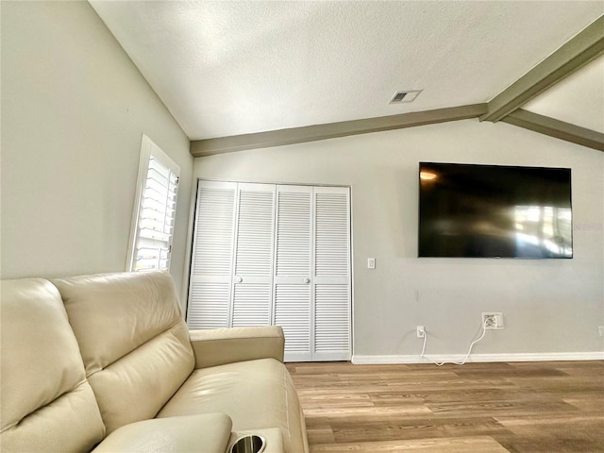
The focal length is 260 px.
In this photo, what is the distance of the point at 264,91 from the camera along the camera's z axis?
6.89 ft

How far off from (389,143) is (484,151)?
46.2 inches

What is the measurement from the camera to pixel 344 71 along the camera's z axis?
79.2 inches

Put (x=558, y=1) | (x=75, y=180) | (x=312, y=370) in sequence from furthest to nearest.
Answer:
1. (x=312, y=370)
2. (x=558, y=1)
3. (x=75, y=180)

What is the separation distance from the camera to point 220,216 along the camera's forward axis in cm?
285

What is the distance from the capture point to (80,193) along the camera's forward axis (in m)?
1.27

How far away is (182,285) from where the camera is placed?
270 cm

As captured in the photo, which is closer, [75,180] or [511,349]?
[75,180]

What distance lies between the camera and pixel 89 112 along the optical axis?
129cm

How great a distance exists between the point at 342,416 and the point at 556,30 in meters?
3.26

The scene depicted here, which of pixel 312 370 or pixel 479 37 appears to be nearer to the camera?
pixel 479 37

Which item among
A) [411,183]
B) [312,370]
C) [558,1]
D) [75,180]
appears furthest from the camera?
[411,183]

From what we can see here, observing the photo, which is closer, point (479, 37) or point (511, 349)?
point (479, 37)

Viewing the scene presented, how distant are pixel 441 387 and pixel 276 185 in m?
2.51

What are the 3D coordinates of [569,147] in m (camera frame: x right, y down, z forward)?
(3.32, -0.98, 3.18)

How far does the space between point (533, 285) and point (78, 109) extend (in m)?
4.28

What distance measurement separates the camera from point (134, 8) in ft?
4.31

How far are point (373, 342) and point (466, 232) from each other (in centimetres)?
157

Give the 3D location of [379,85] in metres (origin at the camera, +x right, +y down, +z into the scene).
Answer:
(0.69, -1.25, 2.27)

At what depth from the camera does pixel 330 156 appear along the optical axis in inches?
119

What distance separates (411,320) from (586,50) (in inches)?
108

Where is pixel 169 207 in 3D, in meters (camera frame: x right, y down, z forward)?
(-1.16, -0.17, 2.23)

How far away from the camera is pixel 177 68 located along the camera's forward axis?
172cm
